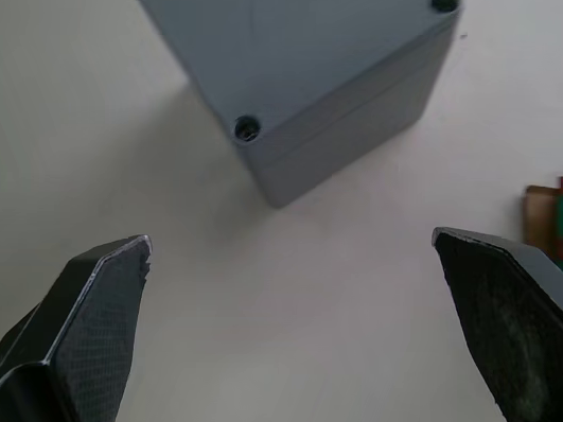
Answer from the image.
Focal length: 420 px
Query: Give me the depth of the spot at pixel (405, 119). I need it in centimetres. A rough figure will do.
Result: It's about 15 centimetres away.
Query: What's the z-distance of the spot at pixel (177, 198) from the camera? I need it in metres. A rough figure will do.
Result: It's 0.17 metres away.
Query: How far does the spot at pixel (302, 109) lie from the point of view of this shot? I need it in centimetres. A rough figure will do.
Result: The camera is 11 centimetres from the spot at pixel (302, 109).
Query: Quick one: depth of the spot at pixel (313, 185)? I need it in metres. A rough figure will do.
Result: That's 0.16 metres.
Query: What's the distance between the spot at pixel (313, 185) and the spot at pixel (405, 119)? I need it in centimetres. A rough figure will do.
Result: approx 4 centimetres
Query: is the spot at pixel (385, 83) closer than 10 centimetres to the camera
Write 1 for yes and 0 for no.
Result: 0
